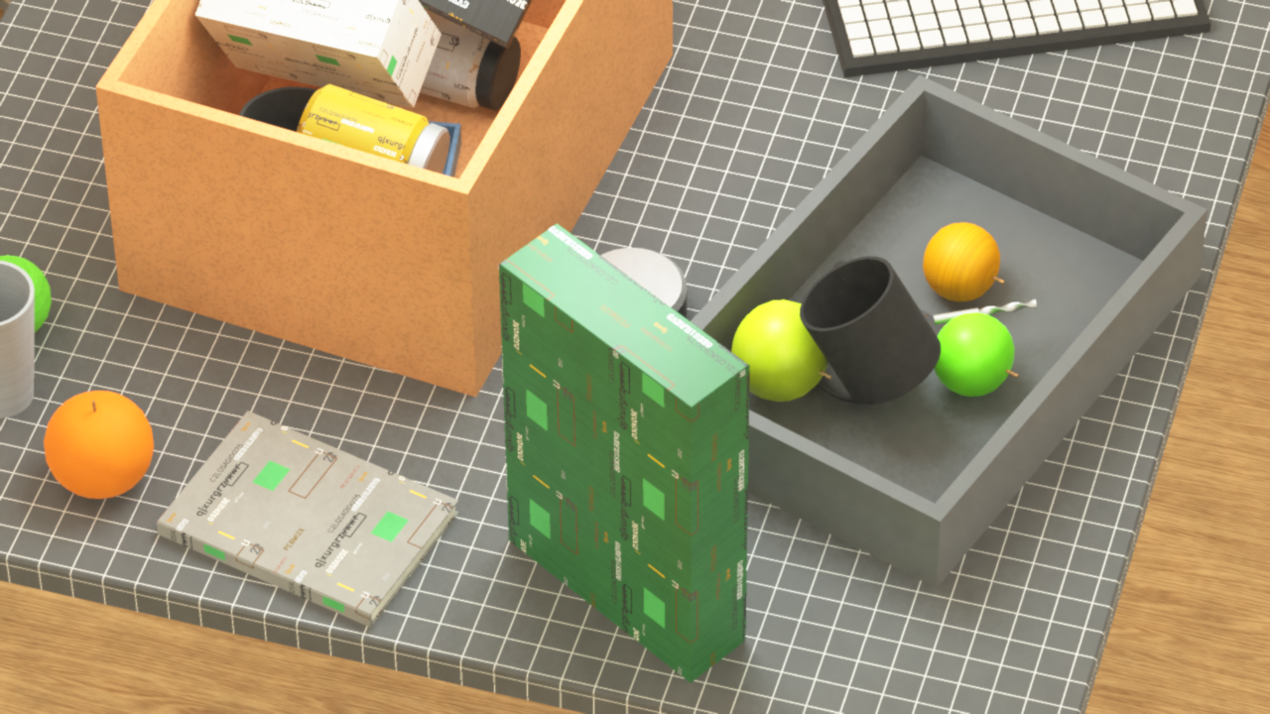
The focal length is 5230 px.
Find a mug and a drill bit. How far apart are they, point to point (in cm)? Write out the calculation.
Mug: at (870, 329), depth ≈ 383.1 cm
Drill bit: at (984, 310), depth ≈ 395.1 cm
Difference across the image ≈ 9.3 cm
Depth difference = 395.1 - 383.1 = 12.0 cm
Straight-line distance = sqrt(difference across the image^2 + depth difference^2) = sqrt(9.3^2 + 12.0^2) = 15.2 cm
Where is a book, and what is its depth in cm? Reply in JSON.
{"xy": [309, 518], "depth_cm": 385.8}
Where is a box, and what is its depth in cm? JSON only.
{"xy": [625, 451], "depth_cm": 365.1}
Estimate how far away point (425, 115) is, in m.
4.158
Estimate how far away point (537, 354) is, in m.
3.671
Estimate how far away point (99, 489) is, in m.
3.853
